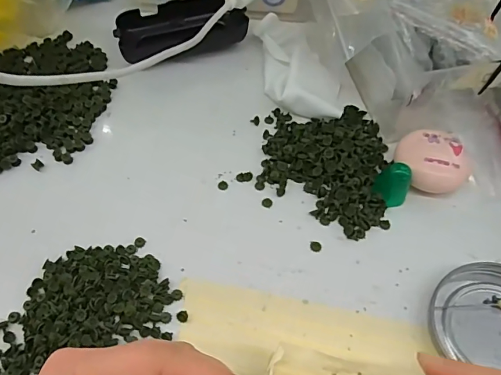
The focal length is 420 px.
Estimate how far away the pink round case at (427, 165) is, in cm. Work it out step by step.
Endpoints: (393, 160), (470, 161)
Real size ≈ 5.3 cm
Size in pixels = sqrt((470 - 393)^2 + (161 - 160)^2) = 77 px
Distance = focal length * real size / size in pixels = 420 * 5.3 / 77 = 28.9 cm
